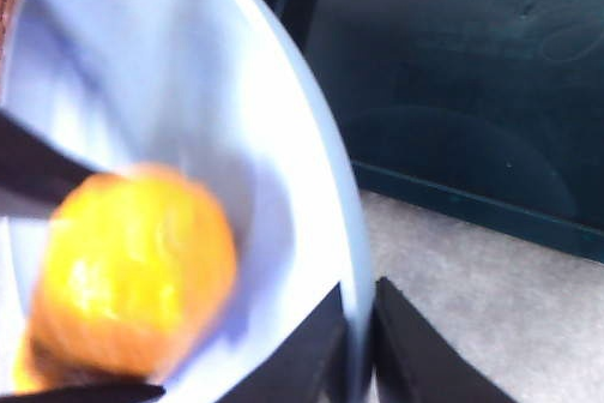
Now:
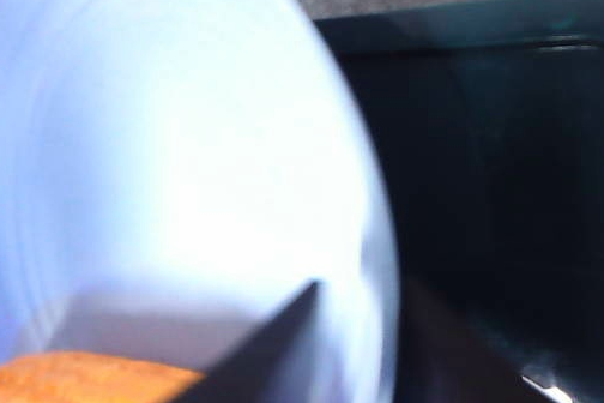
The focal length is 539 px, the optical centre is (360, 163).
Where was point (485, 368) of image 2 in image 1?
on the gripper
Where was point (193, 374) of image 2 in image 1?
on the gripper
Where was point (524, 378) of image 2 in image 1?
on the gripper
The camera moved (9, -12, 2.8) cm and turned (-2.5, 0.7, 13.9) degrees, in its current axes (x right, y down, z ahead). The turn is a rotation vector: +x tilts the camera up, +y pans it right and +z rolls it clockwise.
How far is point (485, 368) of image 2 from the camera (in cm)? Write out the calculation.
Same point in image 1: it moves with the camera, so can't triangulate
Depth: about 8.6 cm
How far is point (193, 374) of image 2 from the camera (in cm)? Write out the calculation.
Same point in image 1: it moves with the camera, so can't triangulate
Depth: about 7.9 cm
